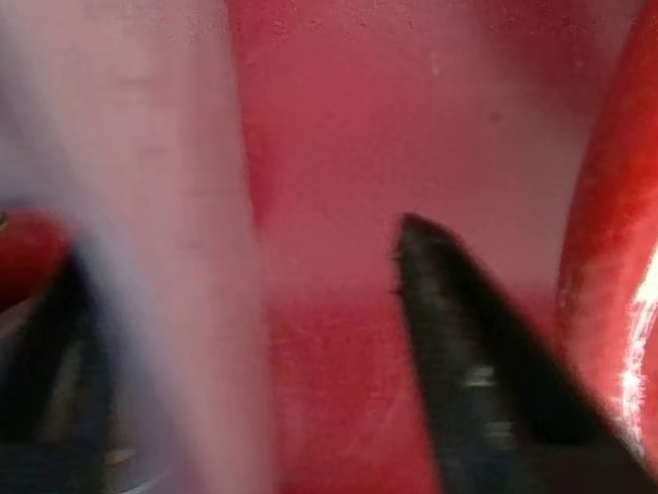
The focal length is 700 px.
Let me know the depth of the spot at pixel (523, 105). It's 20.4cm away.
Please report the distance between the lens and the spot at pixel (605, 152). Close to 11.9cm.
What's the z-distance of the spot at pixel (578, 261) from the camera? 12.6cm, roughly.
How far is the spot at pixel (443, 209) from me, looking through this camera? About 23.0cm from the camera.
depth of the spot at pixel (323, 53) It's 19.0cm away.
Compute the depth of the spot at pixel (426, 172) in camera coordinates. It's 22.0cm away.
